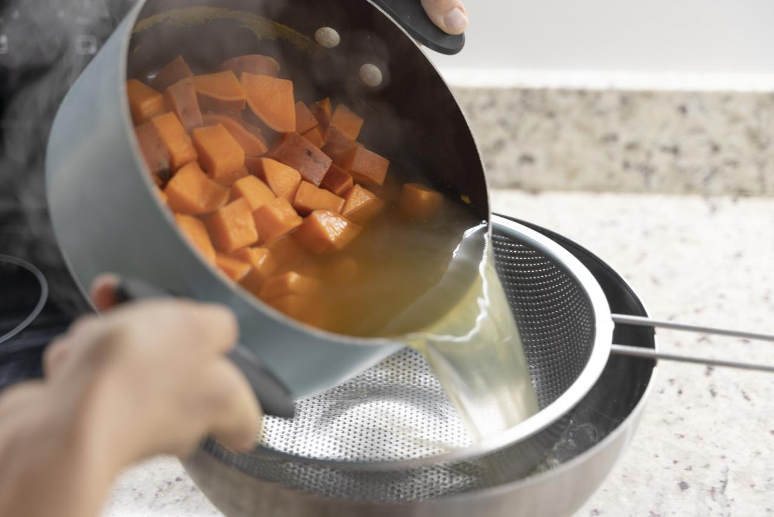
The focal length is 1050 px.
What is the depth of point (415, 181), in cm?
56.8
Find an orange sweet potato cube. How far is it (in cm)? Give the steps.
Location: (326, 232)
Edges: (293, 235), (361, 229)
Span in pixels = √((361 - 293)² + (235 - 229)²) = 68 px
Real span ≈ 3.3 cm
Distance from the camera = focal length × real span / span in pixels = 1050 × 3.3 / 68 = 51.0 cm
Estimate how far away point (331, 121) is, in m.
0.55
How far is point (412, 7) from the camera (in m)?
0.54
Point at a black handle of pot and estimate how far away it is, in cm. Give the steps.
Location: (237, 355)
Edges: (123, 279), (295, 408)
Span in pixels = √((295 - 123)² + (408 - 279)²) = 215 px
Real span ≈ 7.9 cm
Distance from the camera = focal length × real span / span in pixels = 1050 × 7.9 / 215 = 38.6 cm
